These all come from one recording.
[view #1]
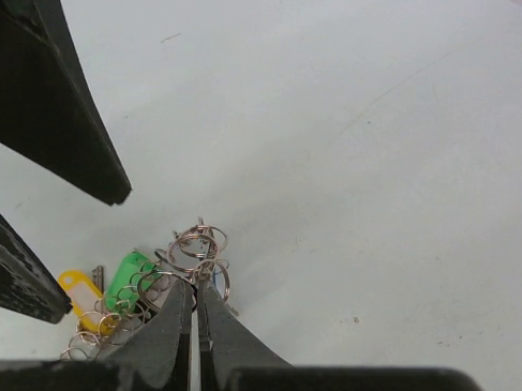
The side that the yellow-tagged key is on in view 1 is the left.
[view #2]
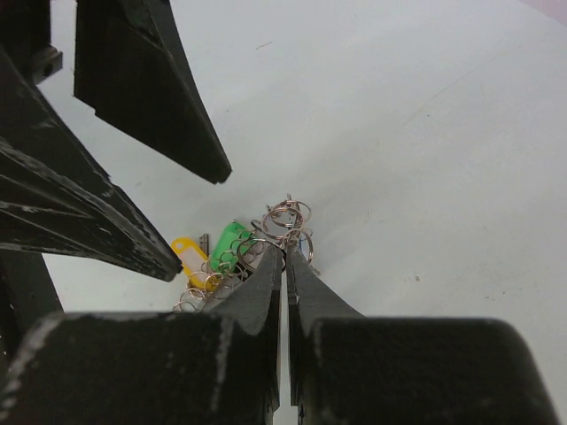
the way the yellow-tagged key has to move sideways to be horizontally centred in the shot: right.
